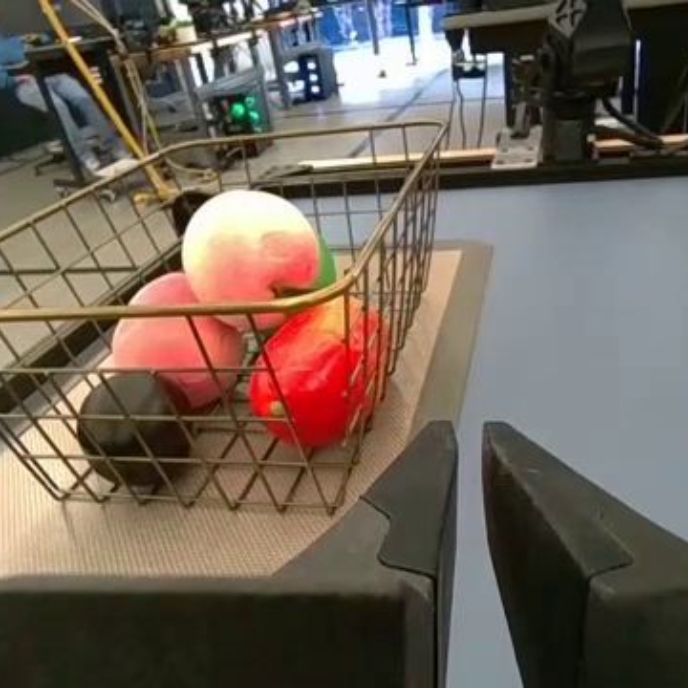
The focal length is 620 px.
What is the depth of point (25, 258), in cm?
298.5
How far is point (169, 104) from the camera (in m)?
4.494
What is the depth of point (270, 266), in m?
0.350
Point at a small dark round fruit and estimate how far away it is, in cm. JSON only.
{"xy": [134, 394], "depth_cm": 32.1}
